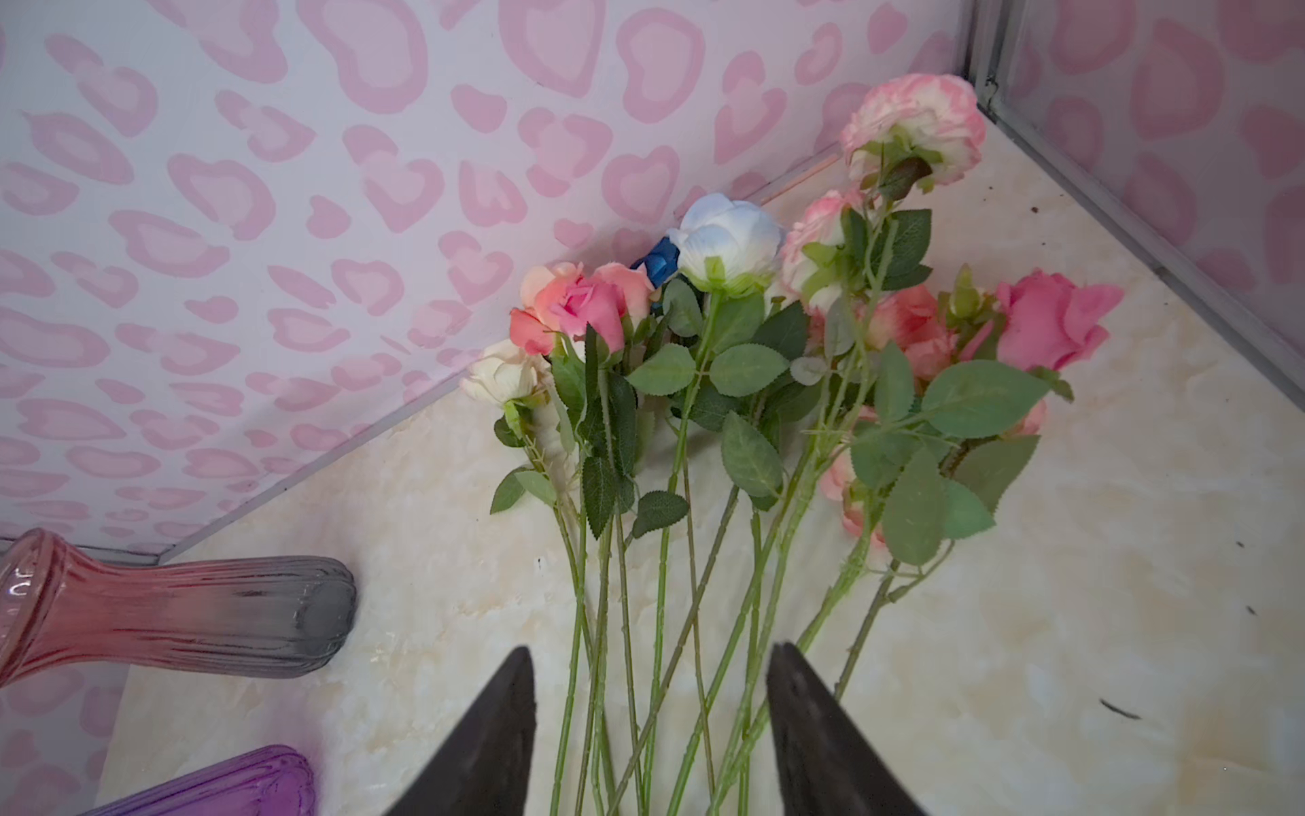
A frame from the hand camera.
Give three numbers, x, y, z, in mm: the position of the white rose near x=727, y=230 relative to the camera, with axes x right, y down, z forward.
53, -112, 306
In the camera's frame, with x right, y down, z forward, what is the (x, y, z) position of the purple-blue vase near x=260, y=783 in mm?
-330, 298, 388
